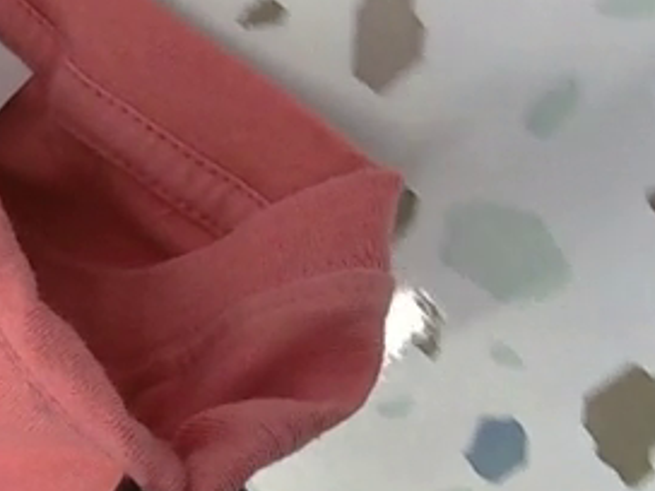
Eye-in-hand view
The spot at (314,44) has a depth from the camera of 179 mm.
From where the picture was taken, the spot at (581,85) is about 172 mm away.
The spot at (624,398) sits 190 mm from the camera.
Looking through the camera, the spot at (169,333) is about 175 mm away.
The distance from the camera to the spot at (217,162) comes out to 182 mm.
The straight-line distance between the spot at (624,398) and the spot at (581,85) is 61 mm.
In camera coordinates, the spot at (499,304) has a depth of 189 mm.
